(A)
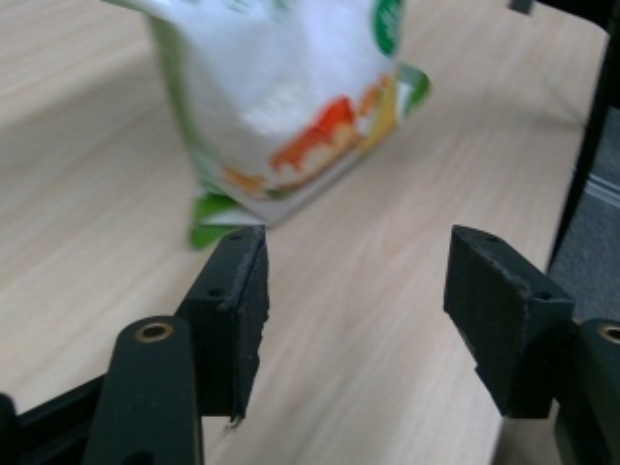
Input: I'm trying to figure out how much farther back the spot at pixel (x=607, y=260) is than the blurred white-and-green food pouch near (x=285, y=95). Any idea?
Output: ~925 millimeters
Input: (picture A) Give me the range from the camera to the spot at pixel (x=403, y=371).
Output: ~166 millimeters
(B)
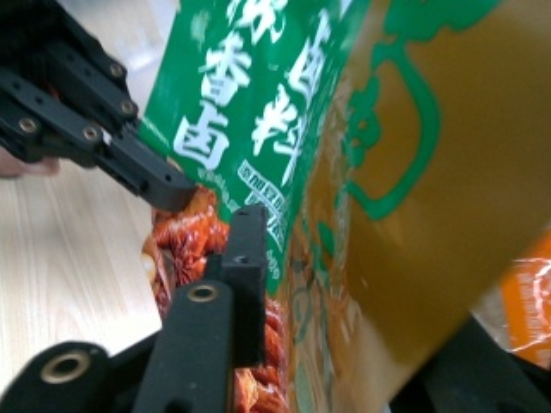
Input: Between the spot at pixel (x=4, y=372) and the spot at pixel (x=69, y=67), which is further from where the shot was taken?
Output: the spot at pixel (x=4, y=372)
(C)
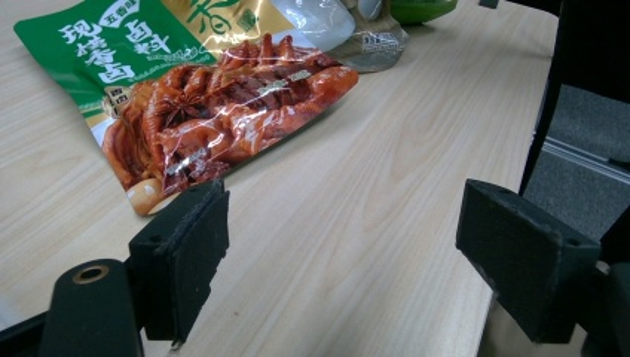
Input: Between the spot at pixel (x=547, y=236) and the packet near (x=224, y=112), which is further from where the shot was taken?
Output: the packet near (x=224, y=112)
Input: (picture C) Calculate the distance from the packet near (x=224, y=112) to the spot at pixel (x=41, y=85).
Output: ~152 millimeters
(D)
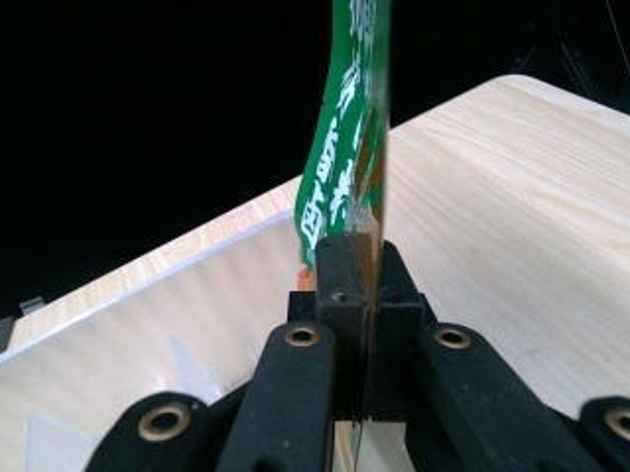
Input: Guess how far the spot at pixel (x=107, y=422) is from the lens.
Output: ~231 millimeters
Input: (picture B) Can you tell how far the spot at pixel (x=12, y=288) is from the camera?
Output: ~241 millimeters
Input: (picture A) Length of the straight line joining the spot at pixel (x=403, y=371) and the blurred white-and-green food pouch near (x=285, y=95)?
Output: ~115 millimeters
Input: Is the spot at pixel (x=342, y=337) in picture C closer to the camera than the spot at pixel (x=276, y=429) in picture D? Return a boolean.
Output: false
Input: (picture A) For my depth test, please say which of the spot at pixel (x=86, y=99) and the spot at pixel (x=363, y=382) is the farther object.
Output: the spot at pixel (x=86, y=99)
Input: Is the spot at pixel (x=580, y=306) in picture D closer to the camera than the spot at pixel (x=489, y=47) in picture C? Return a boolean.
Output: true
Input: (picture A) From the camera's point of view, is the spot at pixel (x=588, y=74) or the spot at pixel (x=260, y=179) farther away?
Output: the spot at pixel (x=588, y=74)
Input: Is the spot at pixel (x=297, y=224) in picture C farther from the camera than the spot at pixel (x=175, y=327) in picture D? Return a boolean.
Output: false
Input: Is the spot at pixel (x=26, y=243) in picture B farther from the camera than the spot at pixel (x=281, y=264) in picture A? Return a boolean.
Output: true
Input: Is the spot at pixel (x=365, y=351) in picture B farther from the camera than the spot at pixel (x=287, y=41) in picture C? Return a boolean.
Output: false
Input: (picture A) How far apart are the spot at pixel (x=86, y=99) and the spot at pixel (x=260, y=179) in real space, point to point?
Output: ~138 millimeters
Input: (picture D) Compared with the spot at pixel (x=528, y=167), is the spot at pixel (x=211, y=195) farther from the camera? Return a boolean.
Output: true
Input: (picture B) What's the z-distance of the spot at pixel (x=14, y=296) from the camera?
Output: ~237 millimeters
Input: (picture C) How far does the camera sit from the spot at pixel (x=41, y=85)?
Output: ~237 millimeters
